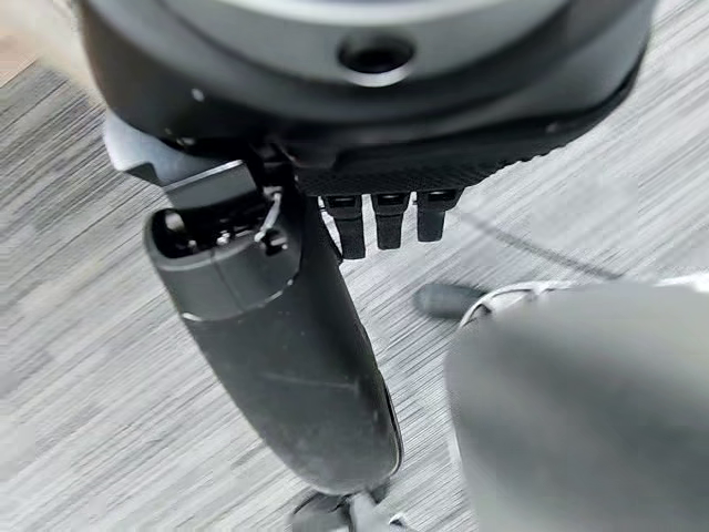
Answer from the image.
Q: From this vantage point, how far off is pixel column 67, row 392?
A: Approx. 620 millimetres.
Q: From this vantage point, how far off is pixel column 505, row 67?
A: Approx. 43 millimetres.
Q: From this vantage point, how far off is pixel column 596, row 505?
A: Approx. 102 millimetres.
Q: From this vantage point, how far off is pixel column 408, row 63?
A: Approx. 42 millimetres.
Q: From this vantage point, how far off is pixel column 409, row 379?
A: Approx. 587 millimetres.
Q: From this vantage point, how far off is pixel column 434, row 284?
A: Approx. 575 millimetres.
